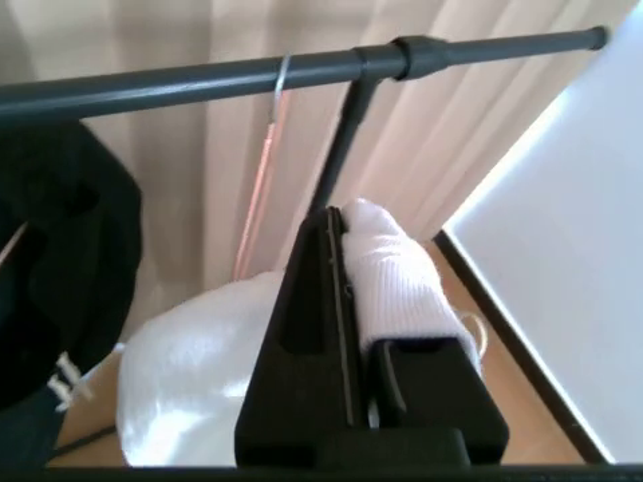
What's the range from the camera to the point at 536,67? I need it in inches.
I'd say 42.6 inches.
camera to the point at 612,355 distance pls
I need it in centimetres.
Around 133.0 centimetres.
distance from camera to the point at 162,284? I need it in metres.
The camera is 1.202 metres from the point at 162,284.
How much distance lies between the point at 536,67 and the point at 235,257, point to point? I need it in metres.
0.915 metres
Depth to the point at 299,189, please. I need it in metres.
Roughly 1.061 metres from the viewpoint.
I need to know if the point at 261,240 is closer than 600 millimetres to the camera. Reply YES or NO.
NO.
